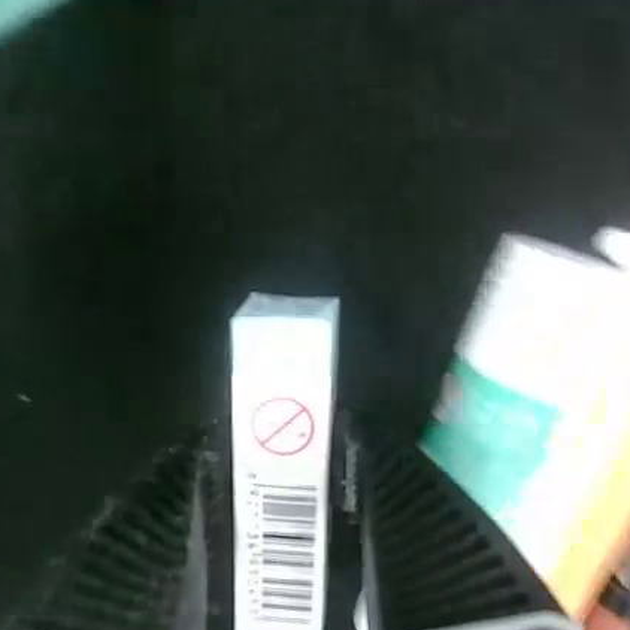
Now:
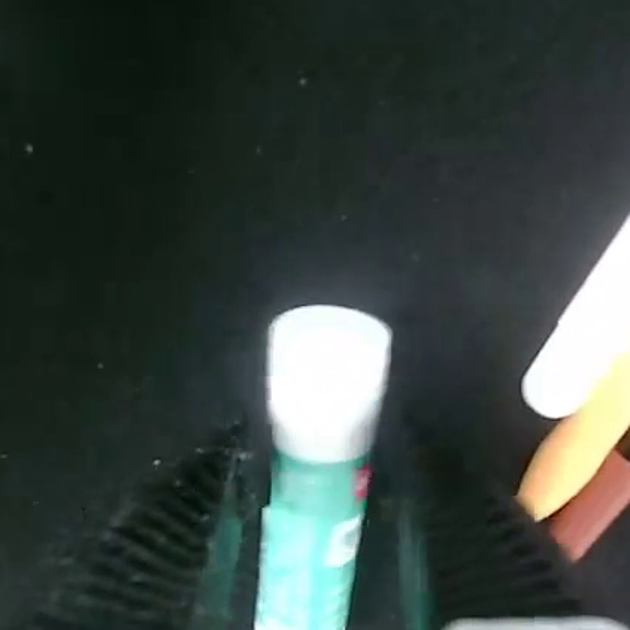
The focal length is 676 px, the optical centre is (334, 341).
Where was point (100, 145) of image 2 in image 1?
[87, 380]
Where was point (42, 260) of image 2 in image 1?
[43, 483]
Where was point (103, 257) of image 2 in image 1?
[99, 474]
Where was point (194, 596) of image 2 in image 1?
on the gripper
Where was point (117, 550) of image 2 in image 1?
on the gripper
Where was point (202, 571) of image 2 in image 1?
on the gripper
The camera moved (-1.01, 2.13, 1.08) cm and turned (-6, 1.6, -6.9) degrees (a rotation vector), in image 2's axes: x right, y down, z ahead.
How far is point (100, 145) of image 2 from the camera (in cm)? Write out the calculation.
Match in image 1: (87, 380)
Lens distortion: small
Without the rotation = (87, 380) rotated by (6, -1.6, 6.9) degrees = (66, 278)
Shift in y = 278 - 145 = 133 px
Pixels from centre = 278 - 341 = -63 px
Depth = (focal length * move down - pixels from centre * move ahead) / shift = (676 * 2.13 - (-63) * 1.08) / 133 = (1439.88 - (-68.04)) / 133 = 1507.92 / 133 = 11.3 cm
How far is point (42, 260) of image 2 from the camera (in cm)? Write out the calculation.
Match in image 1: (43, 483)
Lens distortion: small
Without the rotation = (43, 483) rotated by (6, -1.6, 6.9) degrees = (14, 375)
Shift in y = 375 - 260 = 115 px
Pixels from centre = 375 - 341 = 34 px
Depth = (focal length * move down - pixels from centre * move ahead) / shift = (676 * 2.13 - 34 * 1.08) / 115 = (1439.88 - 36.72) / 115 = 1403.16 / 115 = 12.2 cm
